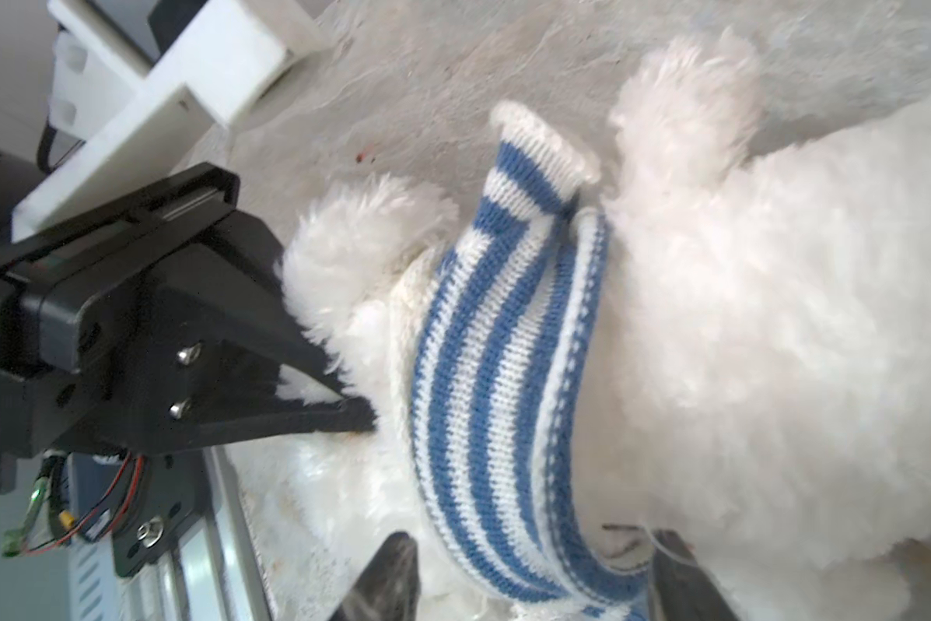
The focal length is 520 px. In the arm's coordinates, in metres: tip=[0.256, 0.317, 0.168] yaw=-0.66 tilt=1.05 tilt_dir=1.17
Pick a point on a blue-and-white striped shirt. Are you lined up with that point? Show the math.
Blue-and-white striped shirt: pixel (504, 366)
Going straight down, the gripper lands at: (574, 568)
Error right in the image ≈ -0.011 m
Error up in the image ≈ 0.042 m
Image right, in the arm's axes = (cos(yaw), sin(yaw)) = (cos(-0.66), sin(-0.66)) = (0.790, -0.613)
Image up, in the arm's axes = (-sin(yaw), cos(yaw)) = (0.613, 0.790)
Move = error right × image right + error up × image up = -0.011 × (0.790, -0.613) + 0.042 × (0.613, 0.790) = (0.017, 0.040) m
Goal = tip + move = (0.256, 0.317) + (0.017, 0.040) = (0.273, 0.357) m
Distance to move = √(0.017² + 0.040²) = 0.043 m
Lined up (within 0.02 m)? 0.043 ≥ 0.02, so no
